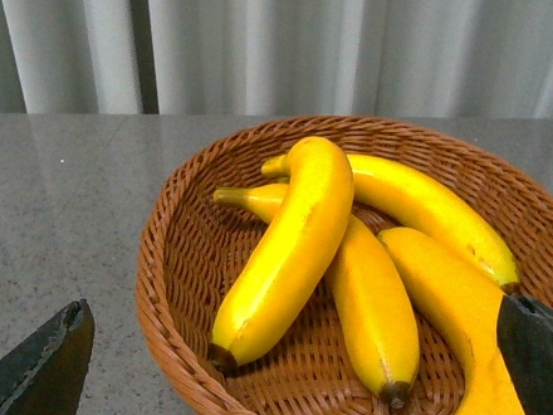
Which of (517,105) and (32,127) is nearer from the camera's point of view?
(32,127)

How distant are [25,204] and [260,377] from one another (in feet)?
0.94

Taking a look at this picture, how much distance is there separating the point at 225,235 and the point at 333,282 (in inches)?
4.16

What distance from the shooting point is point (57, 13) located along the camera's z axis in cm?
59.9

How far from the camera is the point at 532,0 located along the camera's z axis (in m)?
0.61

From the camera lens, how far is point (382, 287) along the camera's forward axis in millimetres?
284

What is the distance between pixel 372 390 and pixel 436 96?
1.651 ft

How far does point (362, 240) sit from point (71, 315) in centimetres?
24.4

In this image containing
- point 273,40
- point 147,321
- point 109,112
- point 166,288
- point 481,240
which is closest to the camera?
point 147,321

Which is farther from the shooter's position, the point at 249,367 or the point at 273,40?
the point at 273,40

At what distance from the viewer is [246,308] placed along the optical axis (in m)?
0.27

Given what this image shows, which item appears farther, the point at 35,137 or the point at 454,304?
the point at 35,137

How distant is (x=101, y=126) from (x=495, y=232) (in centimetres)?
45.0

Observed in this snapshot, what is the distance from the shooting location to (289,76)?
0.65 m

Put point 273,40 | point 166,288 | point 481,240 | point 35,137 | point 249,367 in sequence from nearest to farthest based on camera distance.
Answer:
point 166,288 → point 249,367 → point 481,240 → point 35,137 → point 273,40

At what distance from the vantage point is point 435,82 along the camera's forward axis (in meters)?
0.66

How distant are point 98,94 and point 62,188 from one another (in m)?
0.24

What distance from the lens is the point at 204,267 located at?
0.33m

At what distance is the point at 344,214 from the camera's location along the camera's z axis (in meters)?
0.31

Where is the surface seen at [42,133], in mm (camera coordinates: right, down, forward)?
(-275, -86, 565)

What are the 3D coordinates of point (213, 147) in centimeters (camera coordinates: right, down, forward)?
(-5.0, -4.7, 39.0)

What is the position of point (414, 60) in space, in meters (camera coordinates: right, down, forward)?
(0.177, -0.189, 0.656)

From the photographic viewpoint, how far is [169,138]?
0.57m
